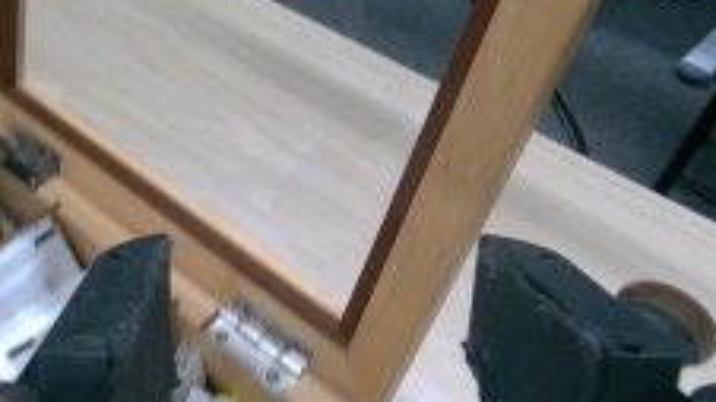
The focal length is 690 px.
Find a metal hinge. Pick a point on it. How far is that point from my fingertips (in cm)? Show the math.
Where the fingertips would meet: at (315, 292), depth ≈ 11.2 cm
Metal hinge: at (270, 352), depth ≈ 23.8 cm
Ahead = object depth - fingertip depth = 23.8 - 11.2 = 12.6 cm
Right of the fingertips ≈ -0.5 cm
Down from the fingertips ≈ 3.0 cm
Distance = √(ahead² + right² + down²) = √(12.6² + (-0.5)² + 3.0²) = 13.0 cm
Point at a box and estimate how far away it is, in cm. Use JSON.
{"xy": [112, 201], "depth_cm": 27.2}
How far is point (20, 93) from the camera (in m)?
0.298
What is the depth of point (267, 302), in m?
0.236
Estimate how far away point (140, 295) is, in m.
0.085
